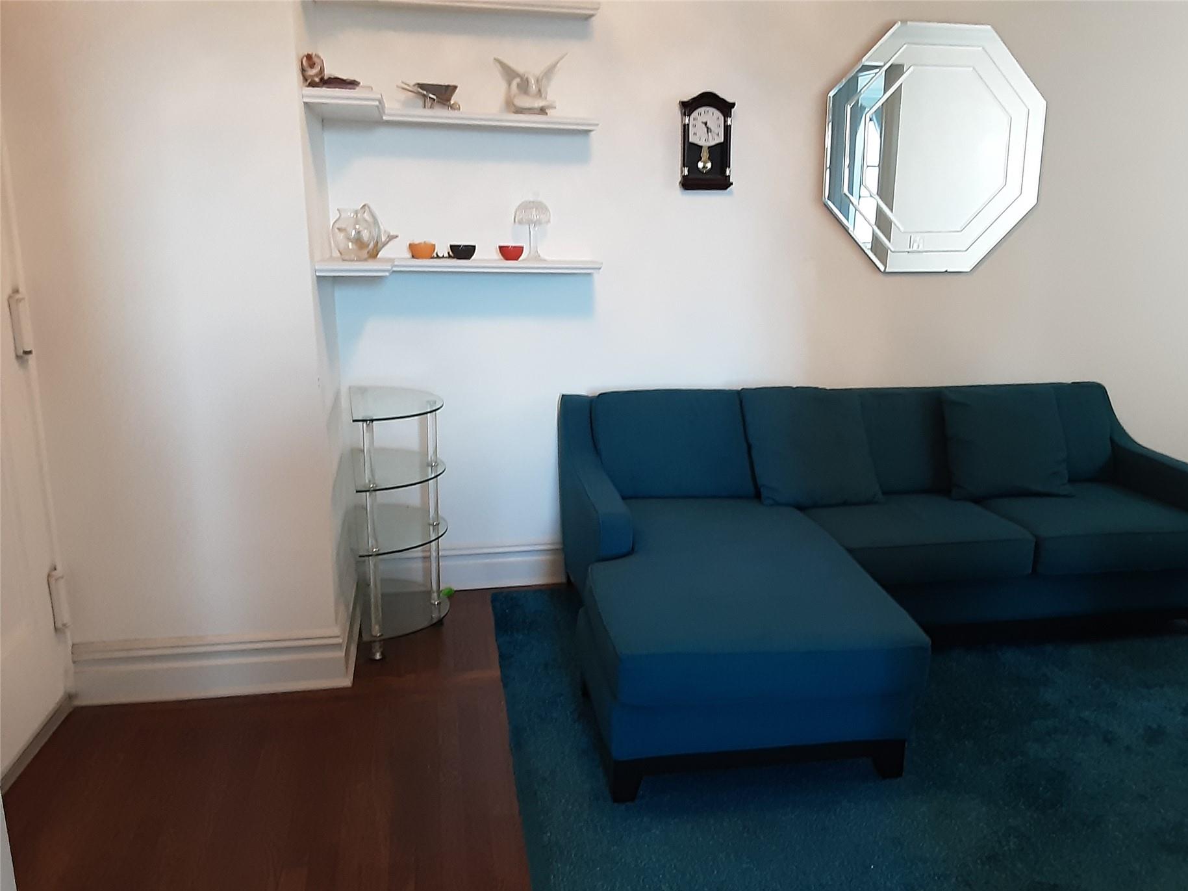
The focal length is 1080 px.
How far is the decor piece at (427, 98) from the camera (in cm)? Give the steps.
Edge pixels: (398, 87), (457, 91)
Real span ≈ 20.5 cm
Apparent span = √((457 - 398)² + (91 - 87)²) = 59 px
Depth = focal length × real span / apparent span = 1080 × 20.5 / 59 = 375.3 cm
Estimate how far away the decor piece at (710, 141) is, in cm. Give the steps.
Edge pixels: (706, 92), (706, 190)
Real span ≈ 37.1 cm
Apparent span = 190 - 92 = 98 px
Depth = focal length × real span / apparent span = 1080 × 37.1 / 98 = 408.9 cm
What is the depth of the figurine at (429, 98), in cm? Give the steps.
Edge pixels: (398, 87), (457, 91)
Real span ≈ 20.4 cm
Apparent span = √((457 - 398)² + (91 - 87)²) = 59 px
Depth = focal length × real span / apparent span = 1080 × 20.4 / 59 = 373.4 cm
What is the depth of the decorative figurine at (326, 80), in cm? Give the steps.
Edge pixels: (301, 79), (360, 83)
Real span ≈ 18.1 cm
Apparent span = √((360 - 301)² + (83 - 79)²) = 59 px
Depth = focal length × real span / apparent span = 1080 × 18.1 / 59 = 331.3 cm
